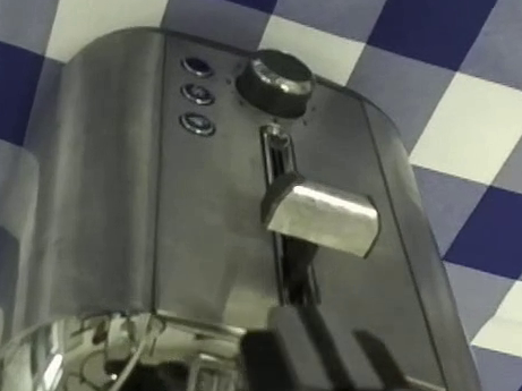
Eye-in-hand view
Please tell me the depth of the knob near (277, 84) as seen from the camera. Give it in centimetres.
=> 27.6 cm
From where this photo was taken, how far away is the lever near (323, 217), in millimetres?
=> 207 mm
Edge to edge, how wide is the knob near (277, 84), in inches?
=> 1.0 in
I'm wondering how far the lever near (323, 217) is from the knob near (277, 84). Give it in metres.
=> 0.084 m
